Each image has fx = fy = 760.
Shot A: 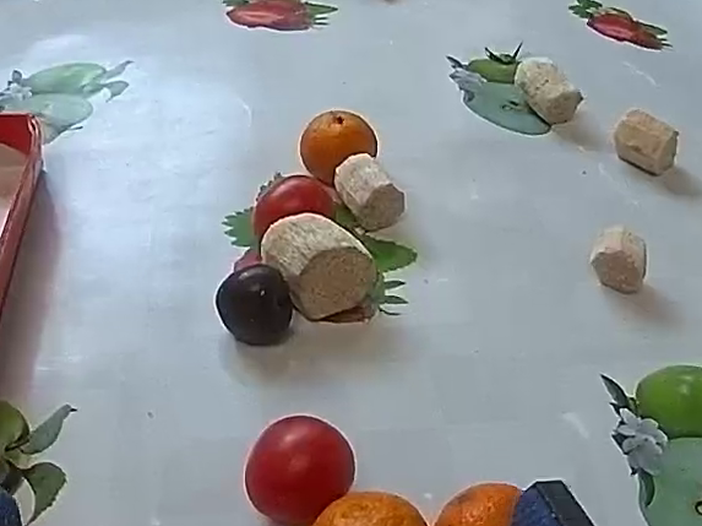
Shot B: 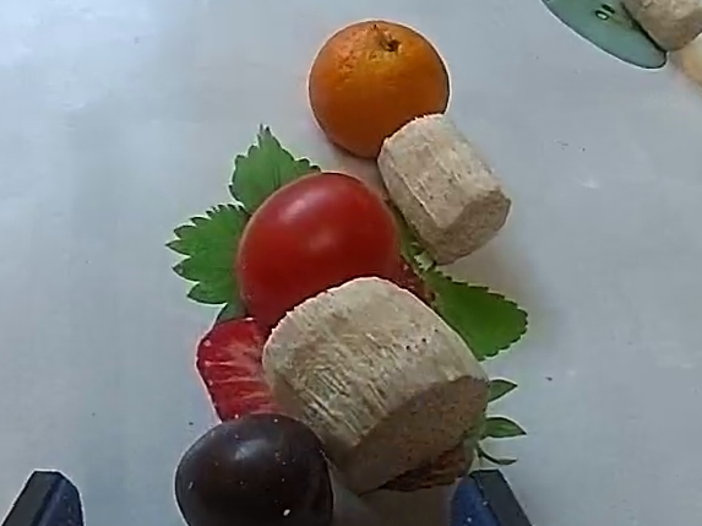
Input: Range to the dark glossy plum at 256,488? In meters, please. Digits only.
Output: 0.118
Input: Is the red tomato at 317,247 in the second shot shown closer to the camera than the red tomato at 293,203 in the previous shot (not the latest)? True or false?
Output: True.
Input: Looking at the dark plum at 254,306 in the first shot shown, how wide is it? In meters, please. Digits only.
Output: 0.027
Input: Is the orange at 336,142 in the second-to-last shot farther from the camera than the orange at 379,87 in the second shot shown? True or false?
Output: True.
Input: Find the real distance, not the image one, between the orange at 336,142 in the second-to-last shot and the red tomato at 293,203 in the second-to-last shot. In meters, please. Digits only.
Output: 0.049
